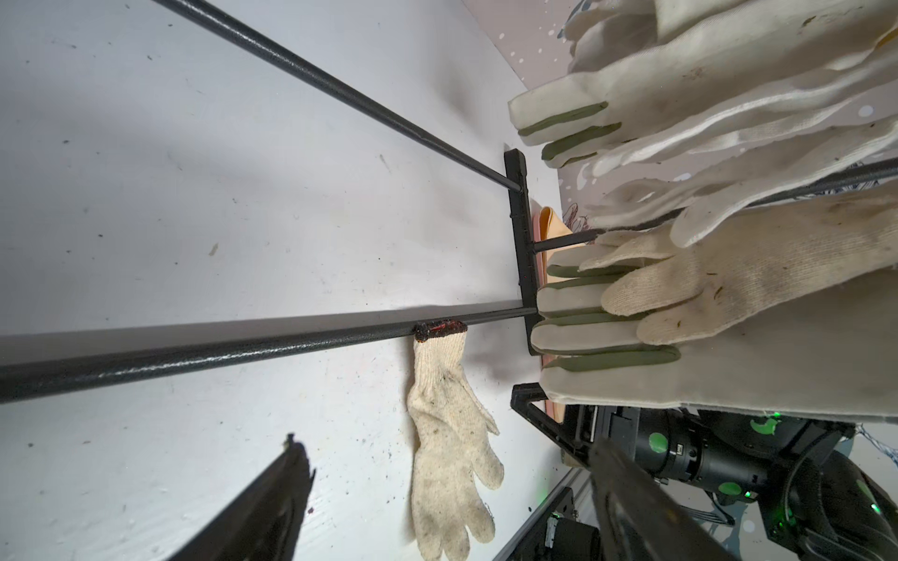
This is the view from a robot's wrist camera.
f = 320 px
the clipped canvas glove at pixel (453, 423) left/right from fingers: right by 0.007m
